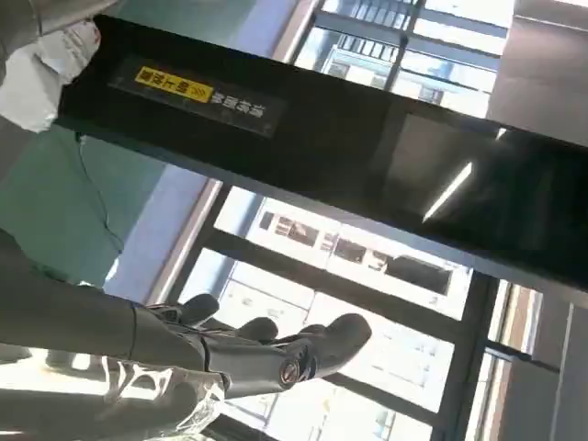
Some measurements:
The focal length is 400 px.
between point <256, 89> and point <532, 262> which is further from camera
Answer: point <256, 89>
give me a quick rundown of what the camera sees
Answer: The view is tilted, with a grey robotic hand reaching in from the left in front of bright, dark-framed windows. A long black glossy panel with a yellow and white text label runs across the upper part, and a building is visible outside. There's also something white at the upper left and a green and pale wall behind.
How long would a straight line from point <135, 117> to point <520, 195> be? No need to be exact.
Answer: 0.40 m
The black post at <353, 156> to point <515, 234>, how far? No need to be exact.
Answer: 0.17 m
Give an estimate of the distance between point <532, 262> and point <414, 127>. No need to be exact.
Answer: 0.17 m
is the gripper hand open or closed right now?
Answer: The grey robotic hand looks open, with its fingers extended and nothing clearly held.
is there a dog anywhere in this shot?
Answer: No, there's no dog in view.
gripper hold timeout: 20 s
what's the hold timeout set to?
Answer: 20 s
